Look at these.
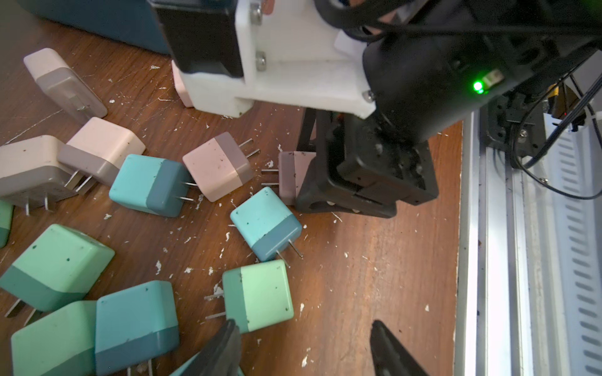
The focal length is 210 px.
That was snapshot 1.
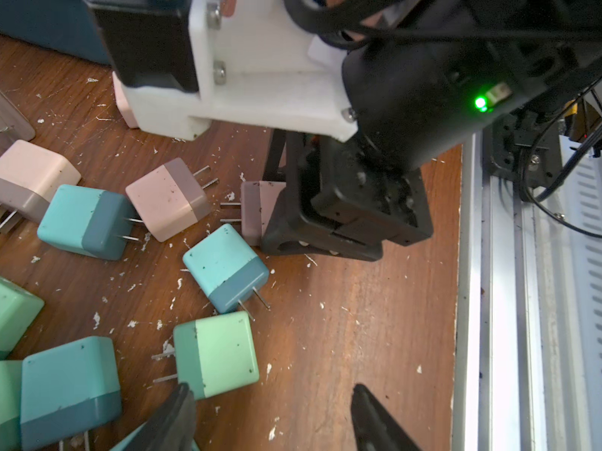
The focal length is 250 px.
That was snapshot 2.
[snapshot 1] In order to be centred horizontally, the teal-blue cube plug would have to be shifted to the right.
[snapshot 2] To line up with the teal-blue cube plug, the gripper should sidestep left.
